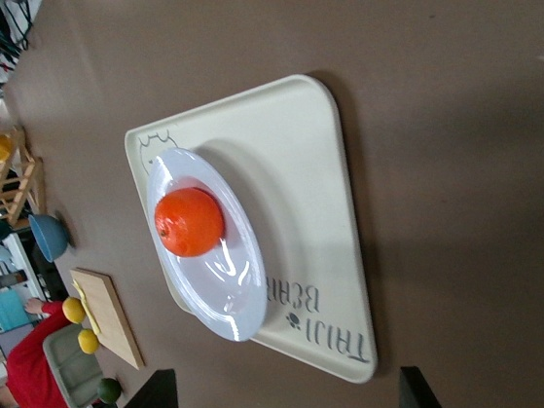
Query: How wide does the hand have to open to take the orange at (187, 214) in inches? Answer in a sentence.
Result: I'd estimate 2.7 inches.
Query: Give me the range from the camera to the orange at (187, 214). (Unit: inches) Tell me briefly.
Result: Maybe 14.8 inches.
Query: the depth at the plate at (219, 282) in inches? Answer in a sentence.
Result: The camera is 18.9 inches from the plate at (219, 282).
